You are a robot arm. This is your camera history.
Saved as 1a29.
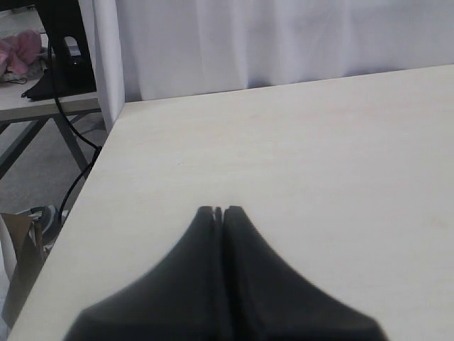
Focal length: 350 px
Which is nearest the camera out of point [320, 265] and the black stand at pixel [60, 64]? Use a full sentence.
Looking at point [320, 265] and the black stand at pixel [60, 64], what sits nearer the lens is point [320, 265].
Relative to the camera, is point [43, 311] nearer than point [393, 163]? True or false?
True.
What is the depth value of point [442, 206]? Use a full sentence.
Point [442, 206] sits 35 cm from the camera.
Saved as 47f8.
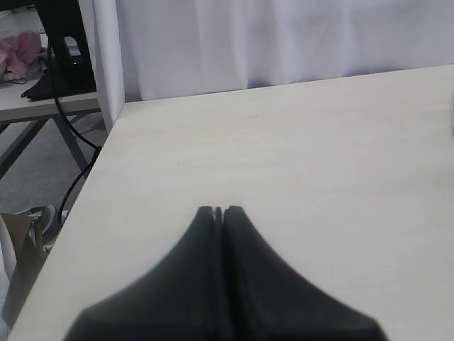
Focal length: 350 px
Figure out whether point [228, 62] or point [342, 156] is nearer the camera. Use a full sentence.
Between point [342, 156] and point [228, 62], the one that comes first in depth is point [342, 156].
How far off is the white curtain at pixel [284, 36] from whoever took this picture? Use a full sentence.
In this image, the depth of the white curtain at pixel [284, 36] is roughly 62 cm.
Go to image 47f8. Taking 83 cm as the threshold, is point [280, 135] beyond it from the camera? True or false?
False.
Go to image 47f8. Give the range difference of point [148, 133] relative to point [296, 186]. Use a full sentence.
From the camera, point [148, 133] is more distant than point [296, 186] by 17 cm.
